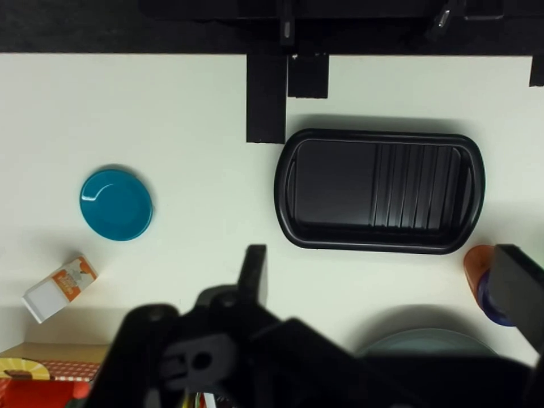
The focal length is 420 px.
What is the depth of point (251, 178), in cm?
54.6
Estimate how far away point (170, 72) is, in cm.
51.4
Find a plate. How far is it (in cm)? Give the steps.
Position in the image: (115, 199)
Edges: (80, 205), (152, 205)
Apparent size = 152 - 80 = 72 px
Actual size ≈ 10.0 cm
Depth = focal length · actual size / apparent size = 420 · 10.0 / 72 = 58.3 cm
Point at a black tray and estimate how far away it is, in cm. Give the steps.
Position in the image: (379, 190)
Edges: (275, 187), (483, 195)
Apparent size = √((483 - 275)² + (195 - 187)²) = 208 px
Actual size ≈ 25.5 cm
Depth = focal length · actual size / apparent size = 420 · 25.5 / 208 = 51.5 cm
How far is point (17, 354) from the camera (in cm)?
61.8
